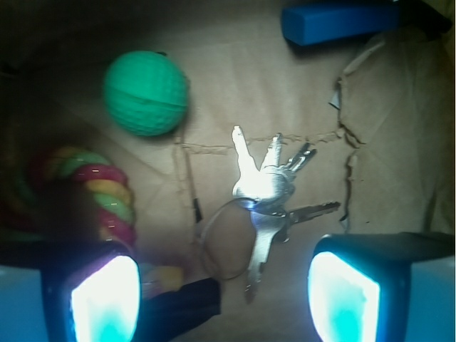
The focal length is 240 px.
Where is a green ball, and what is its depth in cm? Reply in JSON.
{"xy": [146, 92], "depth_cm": 9.8}
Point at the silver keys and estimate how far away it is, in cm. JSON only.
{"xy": [263, 189], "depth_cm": 14.2}
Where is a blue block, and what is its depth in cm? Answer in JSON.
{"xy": [334, 22], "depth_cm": 11.6}
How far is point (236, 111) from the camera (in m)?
0.141
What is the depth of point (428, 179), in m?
0.146
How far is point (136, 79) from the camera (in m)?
0.097
